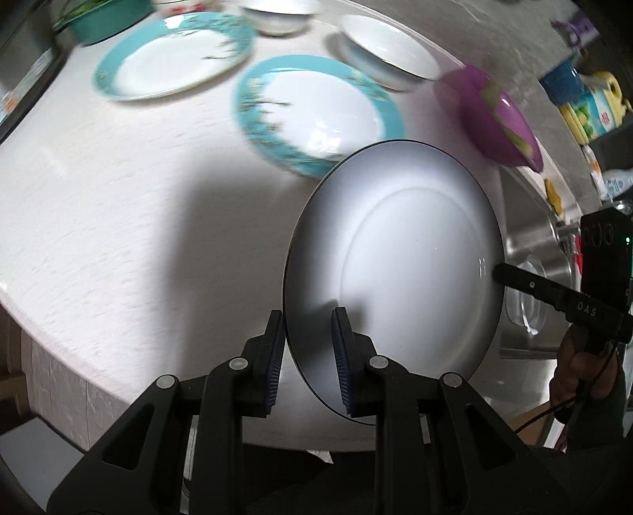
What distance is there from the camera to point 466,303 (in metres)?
0.176

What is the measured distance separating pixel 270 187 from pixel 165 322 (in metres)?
0.158

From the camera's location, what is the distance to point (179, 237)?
0.642 feet

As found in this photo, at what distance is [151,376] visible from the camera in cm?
16.4

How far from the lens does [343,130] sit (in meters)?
0.258

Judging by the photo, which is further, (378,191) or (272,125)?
(272,125)

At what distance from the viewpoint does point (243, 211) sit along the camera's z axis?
21.7cm

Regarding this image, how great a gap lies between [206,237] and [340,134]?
7.23 inches

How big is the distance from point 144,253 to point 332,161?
0.205 meters

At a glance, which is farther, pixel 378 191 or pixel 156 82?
pixel 156 82

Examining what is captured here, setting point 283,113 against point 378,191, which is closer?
point 378,191

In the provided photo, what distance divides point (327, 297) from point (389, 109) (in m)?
0.284

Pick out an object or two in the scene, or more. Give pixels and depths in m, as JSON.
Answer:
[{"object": "worktop", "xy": [119, 222], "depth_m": 0.178}, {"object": "grey plate", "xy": [396, 269], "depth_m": 0.154}]

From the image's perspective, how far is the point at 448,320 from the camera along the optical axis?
170mm

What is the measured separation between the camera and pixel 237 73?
0.794 feet

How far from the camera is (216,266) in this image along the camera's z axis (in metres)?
0.203

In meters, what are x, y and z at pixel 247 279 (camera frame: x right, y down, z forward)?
(-0.056, 0.020, 0.209)

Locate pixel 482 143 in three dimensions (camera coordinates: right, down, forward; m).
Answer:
(0.311, -0.206, 0.330)
